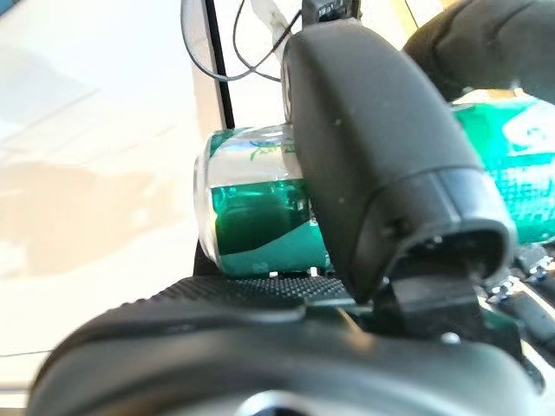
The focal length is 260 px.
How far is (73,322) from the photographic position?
37.7 cm

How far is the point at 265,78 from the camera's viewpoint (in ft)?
1.14

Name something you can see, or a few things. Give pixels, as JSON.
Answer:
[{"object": "can", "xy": [260, 230]}]

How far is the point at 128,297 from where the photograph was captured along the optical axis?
35.8cm
